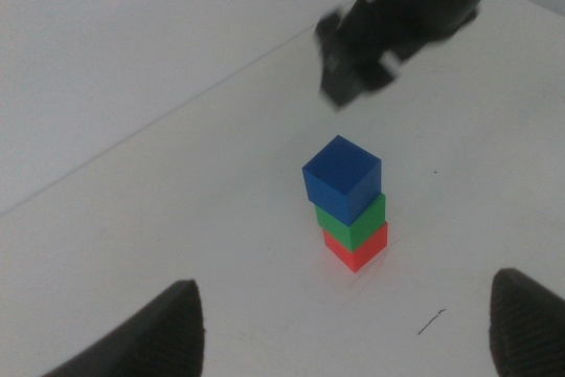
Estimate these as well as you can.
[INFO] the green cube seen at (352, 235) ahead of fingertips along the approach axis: 31.0 cm
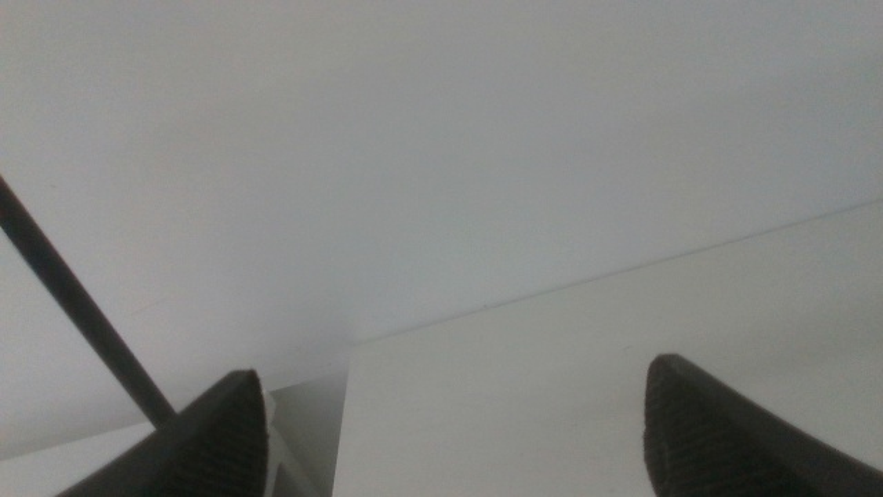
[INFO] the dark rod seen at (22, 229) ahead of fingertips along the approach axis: 28.2 cm
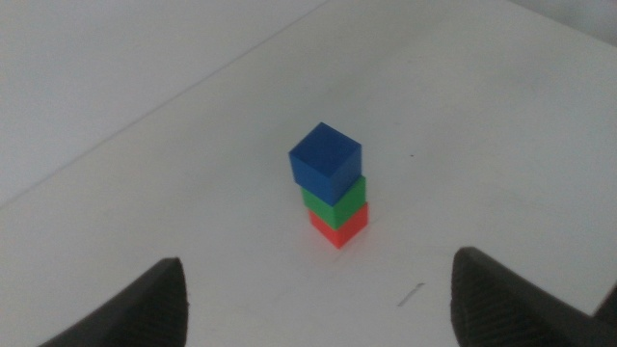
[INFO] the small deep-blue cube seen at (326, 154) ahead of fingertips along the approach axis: 29.8 cm
